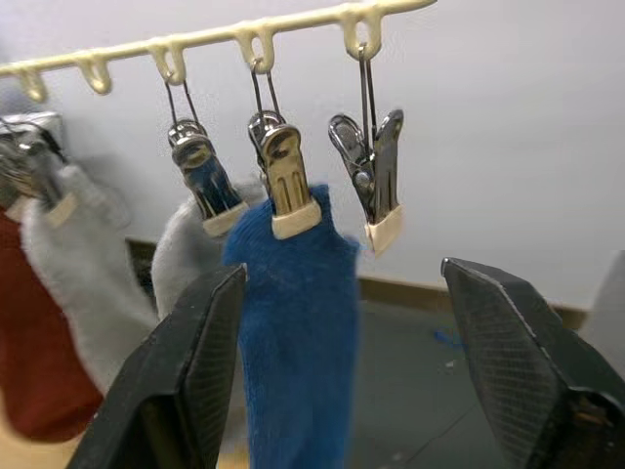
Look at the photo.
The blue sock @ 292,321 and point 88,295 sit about 5 inches from each other.
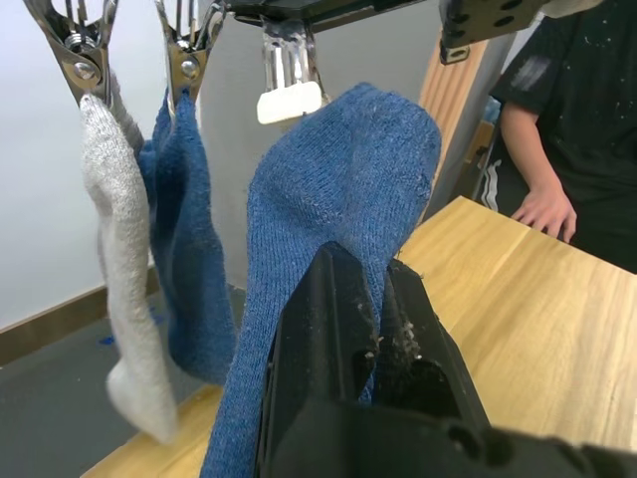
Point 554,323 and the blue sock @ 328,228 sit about 12 inches from each other.
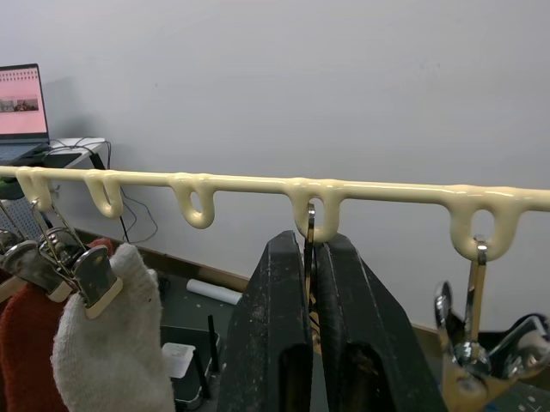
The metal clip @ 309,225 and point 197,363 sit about 36 inches from each other.
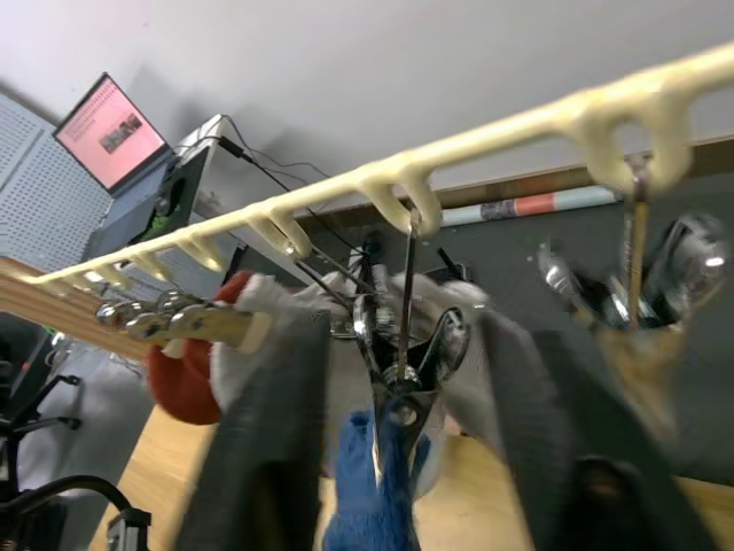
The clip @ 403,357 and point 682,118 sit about 3 inches from each other.
